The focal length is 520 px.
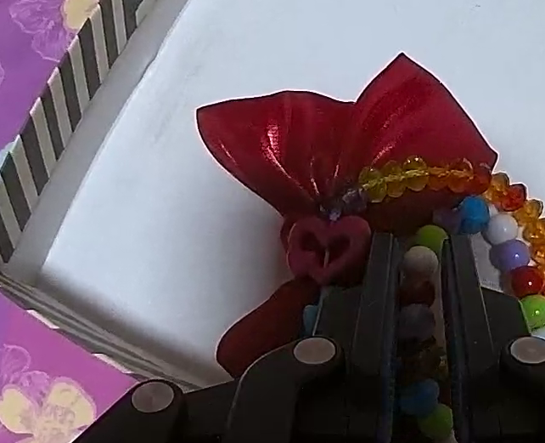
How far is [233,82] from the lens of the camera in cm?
17.5

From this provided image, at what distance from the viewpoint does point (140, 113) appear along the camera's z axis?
0.577 ft

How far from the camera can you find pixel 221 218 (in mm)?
161

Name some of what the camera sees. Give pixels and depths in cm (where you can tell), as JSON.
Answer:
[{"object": "striped box", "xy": [101, 48], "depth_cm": 15.6}, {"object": "red bow", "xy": [339, 133], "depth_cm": 13.9}, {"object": "multicolour bead bracelet", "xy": [513, 244]}]

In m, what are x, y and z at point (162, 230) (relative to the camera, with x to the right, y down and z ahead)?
(-0.035, 0.004, 0.163)

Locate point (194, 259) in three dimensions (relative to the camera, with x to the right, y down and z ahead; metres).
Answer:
(-0.024, 0.012, 0.158)

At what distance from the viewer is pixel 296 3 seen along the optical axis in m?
0.181

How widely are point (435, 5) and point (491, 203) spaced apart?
0.082 metres

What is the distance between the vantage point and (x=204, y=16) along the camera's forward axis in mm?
185

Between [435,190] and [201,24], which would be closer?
[435,190]

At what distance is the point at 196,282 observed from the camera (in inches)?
6.16

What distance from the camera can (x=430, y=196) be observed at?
0.444ft

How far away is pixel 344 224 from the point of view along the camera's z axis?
125 mm

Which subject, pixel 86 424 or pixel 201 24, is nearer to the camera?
pixel 86 424

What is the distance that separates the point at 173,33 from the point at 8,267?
101 millimetres

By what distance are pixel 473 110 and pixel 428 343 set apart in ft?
0.267

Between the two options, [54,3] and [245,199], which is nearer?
[245,199]

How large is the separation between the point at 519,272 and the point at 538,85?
72 millimetres
